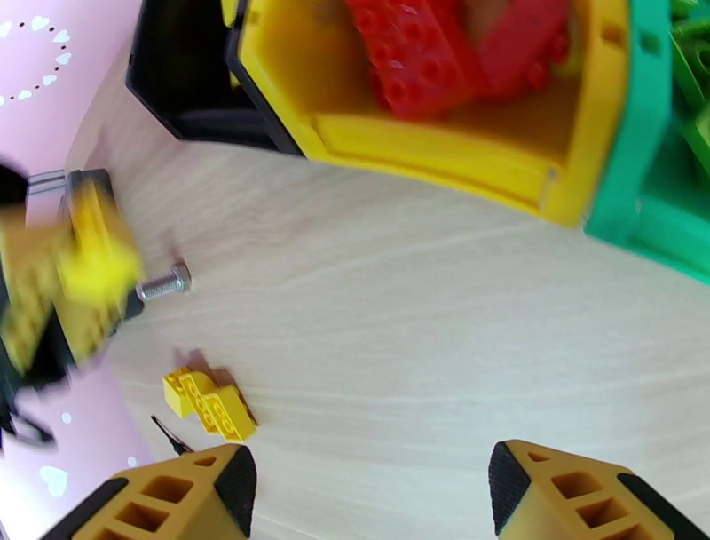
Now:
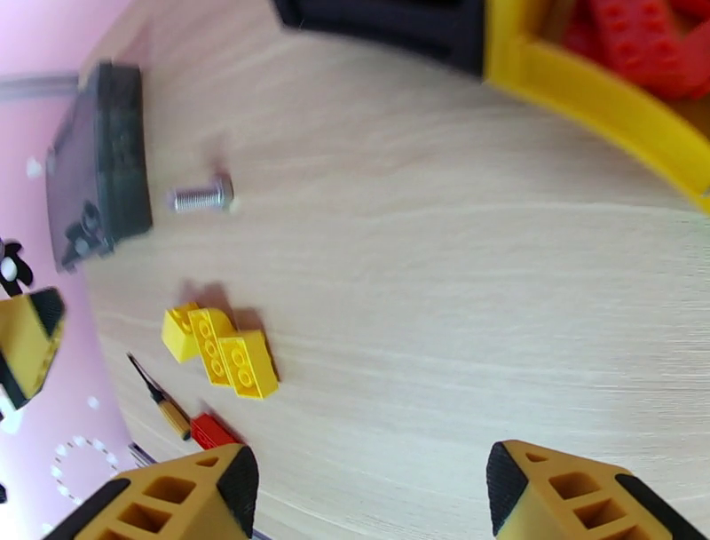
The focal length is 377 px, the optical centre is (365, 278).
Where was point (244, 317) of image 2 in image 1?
[221, 375]
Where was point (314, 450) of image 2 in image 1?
[298, 480]
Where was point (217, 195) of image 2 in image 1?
[177, 280]
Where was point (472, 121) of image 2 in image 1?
[331, 186]
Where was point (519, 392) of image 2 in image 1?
[431, 418]
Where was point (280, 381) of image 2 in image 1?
[257, 425]
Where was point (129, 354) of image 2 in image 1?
[152, 415]
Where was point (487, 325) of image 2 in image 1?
[385, 363]
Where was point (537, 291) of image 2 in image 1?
[417, 328]
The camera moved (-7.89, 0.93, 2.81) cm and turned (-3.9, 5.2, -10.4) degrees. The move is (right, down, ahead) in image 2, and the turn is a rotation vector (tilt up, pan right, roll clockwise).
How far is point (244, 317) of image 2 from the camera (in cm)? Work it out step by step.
Match in image 1: (221, 375)
Lens distortion: too large to triangulate
Estimated depth ~ 27.8 cm
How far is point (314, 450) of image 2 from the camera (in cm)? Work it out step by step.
Match in image 1: (298, 480)
Lens distortion: too large to triangulate
Estimated depth ~ 27.6 cm
